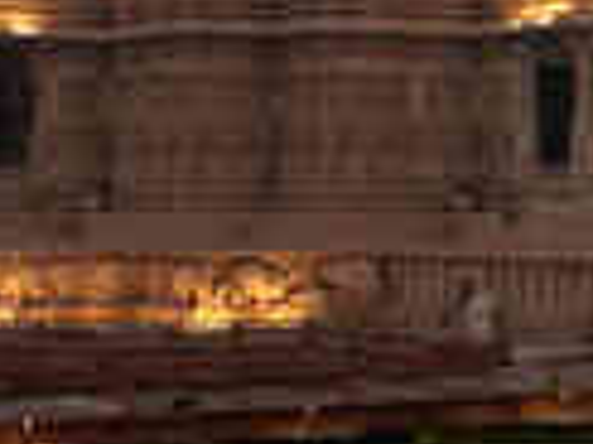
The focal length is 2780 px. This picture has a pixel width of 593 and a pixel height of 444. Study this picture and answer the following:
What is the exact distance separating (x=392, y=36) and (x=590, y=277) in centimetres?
1546

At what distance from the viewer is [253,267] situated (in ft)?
190

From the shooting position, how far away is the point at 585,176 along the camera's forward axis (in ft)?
207

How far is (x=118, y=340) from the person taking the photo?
47.1 metres

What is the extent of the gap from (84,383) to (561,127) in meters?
28.8

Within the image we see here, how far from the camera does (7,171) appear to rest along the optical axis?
71345 mm

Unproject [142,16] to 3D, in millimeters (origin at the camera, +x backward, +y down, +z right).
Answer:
(-68017, -4933, -3668)

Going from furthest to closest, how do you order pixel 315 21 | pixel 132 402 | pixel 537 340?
pixel 315 21
pixel 537 340
pixel 132 402

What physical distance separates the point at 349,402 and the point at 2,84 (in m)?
39.1

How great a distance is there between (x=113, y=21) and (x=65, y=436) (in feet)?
119

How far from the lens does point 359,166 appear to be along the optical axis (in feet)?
212

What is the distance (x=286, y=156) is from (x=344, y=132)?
1463 mm

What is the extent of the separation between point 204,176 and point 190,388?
1001 inches

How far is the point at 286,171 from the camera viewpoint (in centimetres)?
6502

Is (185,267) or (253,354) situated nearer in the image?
(253,354)

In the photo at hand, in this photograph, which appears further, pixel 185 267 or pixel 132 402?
pixel 185 267

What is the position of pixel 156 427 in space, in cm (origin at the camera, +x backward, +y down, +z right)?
(-3479, 251, -168)

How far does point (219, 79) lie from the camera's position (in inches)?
2619

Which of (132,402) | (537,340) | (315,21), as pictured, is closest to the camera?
(132,402)

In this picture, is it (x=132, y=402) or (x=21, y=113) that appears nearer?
(x=132, y=402)

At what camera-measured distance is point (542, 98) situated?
224ft

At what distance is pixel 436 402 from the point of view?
37079 millimetres

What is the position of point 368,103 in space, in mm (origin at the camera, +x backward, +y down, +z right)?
(-65272, -2751, 1674)
